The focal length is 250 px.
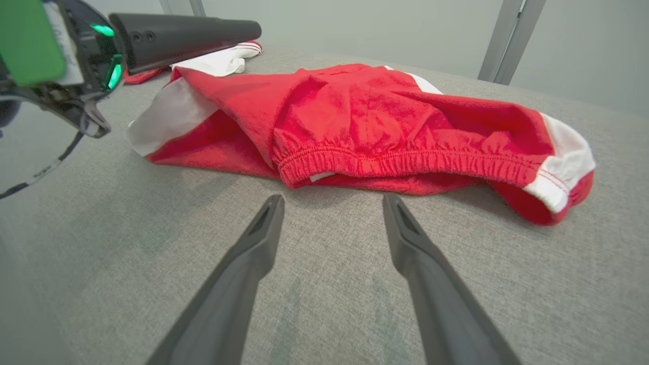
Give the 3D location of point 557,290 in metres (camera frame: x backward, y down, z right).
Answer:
(-0.131, 0.060, 0.129)

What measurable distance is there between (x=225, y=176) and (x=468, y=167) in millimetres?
193

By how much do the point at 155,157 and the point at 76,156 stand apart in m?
0.12

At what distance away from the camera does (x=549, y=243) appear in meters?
0.15

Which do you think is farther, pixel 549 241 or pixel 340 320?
pixel 549 241

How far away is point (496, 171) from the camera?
15.7cm

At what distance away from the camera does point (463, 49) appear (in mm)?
526

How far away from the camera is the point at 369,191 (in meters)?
0.19

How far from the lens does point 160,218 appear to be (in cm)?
19.2

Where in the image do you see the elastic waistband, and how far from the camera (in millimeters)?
(395,162), 182 millimeters

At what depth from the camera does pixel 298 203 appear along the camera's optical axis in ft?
0.62

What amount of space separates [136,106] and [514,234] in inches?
17.75

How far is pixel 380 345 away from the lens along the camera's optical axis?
0.12m

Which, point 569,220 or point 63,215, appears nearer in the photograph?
point 569,220

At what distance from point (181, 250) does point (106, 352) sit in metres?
0.07

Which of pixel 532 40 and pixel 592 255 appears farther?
pixel 532 40

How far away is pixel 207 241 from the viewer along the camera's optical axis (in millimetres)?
171

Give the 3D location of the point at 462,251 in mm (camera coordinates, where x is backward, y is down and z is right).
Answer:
(-155, 44, 87)
